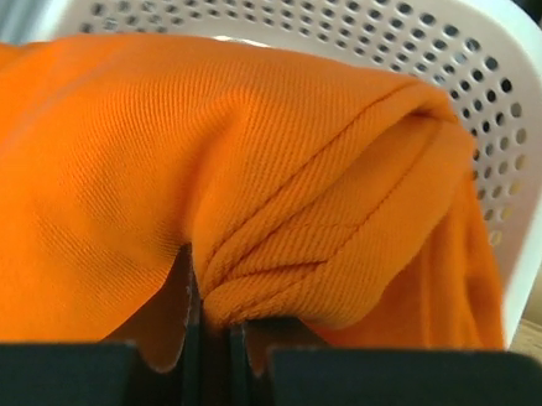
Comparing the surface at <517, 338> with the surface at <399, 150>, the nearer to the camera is the surface at <399, 150>.
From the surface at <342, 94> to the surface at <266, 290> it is 4.8 centimeters.
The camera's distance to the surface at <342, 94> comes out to 11.2 centimeters.
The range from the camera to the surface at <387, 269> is 10.6 centimeters.
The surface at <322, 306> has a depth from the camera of 9.6 centimeters.
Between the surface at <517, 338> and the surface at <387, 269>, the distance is 16.2 centimeters.
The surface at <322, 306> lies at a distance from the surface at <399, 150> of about 4.5 centimeters.
